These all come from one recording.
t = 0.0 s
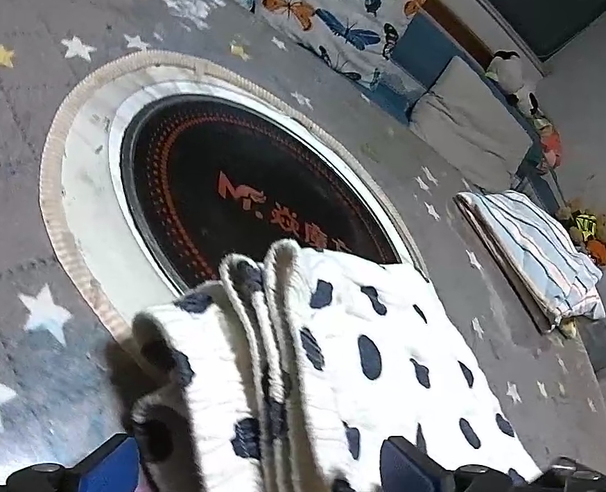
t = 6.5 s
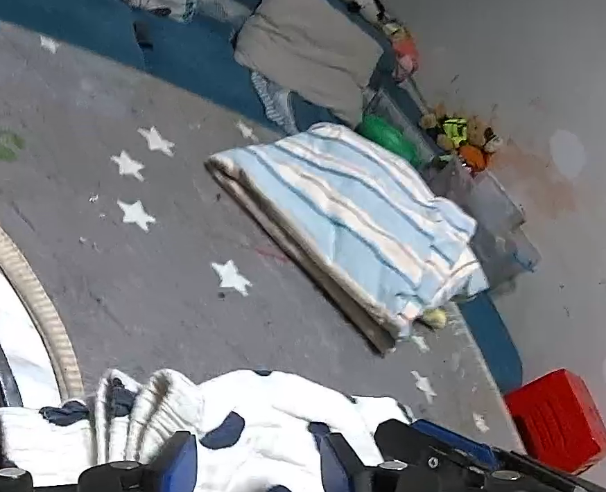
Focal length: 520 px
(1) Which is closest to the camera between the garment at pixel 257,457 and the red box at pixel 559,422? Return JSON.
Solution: {"estimate": "garment"}
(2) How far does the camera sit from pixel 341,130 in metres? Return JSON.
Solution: {"estimate_m": 0.533}
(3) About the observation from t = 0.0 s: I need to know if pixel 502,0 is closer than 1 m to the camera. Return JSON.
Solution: {"estimate": false}
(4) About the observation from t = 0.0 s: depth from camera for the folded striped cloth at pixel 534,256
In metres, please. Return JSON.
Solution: {"estimate_m": 0.616}
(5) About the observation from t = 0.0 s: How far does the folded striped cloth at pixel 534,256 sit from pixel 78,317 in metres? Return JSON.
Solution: {"estimate_m": 0.575}
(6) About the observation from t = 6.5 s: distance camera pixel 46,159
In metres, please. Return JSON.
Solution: {"estimate_m": 0.278}
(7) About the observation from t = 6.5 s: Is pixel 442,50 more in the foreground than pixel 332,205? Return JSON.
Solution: {"estimate": false}
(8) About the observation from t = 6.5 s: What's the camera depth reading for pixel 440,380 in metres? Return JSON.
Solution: {"estimate_m": 0.442}
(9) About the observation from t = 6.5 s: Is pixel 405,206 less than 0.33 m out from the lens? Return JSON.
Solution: {"estimate": false}
